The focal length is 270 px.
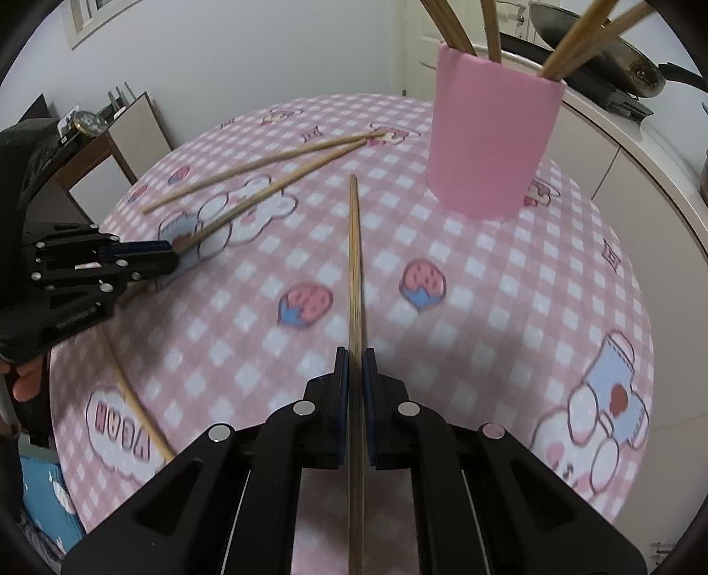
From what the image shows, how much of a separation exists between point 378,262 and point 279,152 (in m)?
0.16

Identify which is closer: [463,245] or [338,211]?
[463,245]

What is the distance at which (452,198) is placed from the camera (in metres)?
0.17

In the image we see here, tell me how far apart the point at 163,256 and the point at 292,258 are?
0.307ft

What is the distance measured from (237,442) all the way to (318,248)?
12.4cm

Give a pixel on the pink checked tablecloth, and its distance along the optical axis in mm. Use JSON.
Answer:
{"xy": [509, 310], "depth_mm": 136}

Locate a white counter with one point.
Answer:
(629, 146)

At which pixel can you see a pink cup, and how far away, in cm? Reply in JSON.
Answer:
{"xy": [487, 142], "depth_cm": 12.3}

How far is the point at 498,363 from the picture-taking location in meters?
0.12

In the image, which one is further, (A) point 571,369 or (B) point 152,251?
(B) point 152,251

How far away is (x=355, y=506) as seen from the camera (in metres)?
0.09

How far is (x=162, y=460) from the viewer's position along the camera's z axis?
102mm

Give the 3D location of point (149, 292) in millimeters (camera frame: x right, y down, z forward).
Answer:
(-150, 3, 161)

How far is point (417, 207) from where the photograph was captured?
180mm

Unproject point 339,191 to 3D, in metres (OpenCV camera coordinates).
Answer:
(-0.010, -0.072, 0.194)

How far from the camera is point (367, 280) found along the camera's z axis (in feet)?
0.50

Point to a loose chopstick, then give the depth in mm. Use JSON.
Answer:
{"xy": [257, 166], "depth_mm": 223}

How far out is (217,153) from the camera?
251mm

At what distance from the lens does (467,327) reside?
0.440 feet

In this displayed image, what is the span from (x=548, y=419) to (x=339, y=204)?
0.19m

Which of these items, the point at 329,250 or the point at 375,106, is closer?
the point at 329,250
